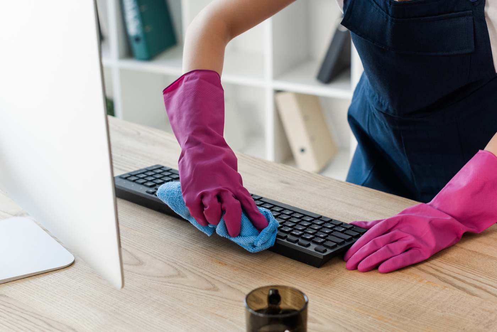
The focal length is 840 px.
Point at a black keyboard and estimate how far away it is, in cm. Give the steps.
Position in the image: (291, 220)
Edge pixels: (114, 178), (351, 244)
Size in the image = √((351 − 114)² + (244 − 178)²) = 246 px
Actual size ≈ 40.4 cm
Depth = focal length × actual size / size in the image = 840 × 40.4 / 246 = 138.0 cm
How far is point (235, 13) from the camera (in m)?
1.625
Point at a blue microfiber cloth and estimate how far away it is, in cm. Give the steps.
Position in the image: (246, 227)
Edge pixels: (156, 194), (274, 243)
Size in the image = √((274 − 156)² + (243 − 194)²) = 128 px
Actual size ≈ 20.2 cm
Depth = focal length × actual size / size in the image = 840 × 20.2 / 128 = 132.6 cm
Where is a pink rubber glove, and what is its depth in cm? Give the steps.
Position in the image: (207, 153)
Edge pixels: (185, 74), (231, 235)
Size in the image = √((231 − 185)² + (235 − 74)²) = 167 px
Actual size ≈ 28.0 cm
Depth = focal length × actual size / size in the image = 840 × 28.0 / 167 = 140.8 cm
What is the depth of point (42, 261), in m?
1.317
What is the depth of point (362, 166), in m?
1.981
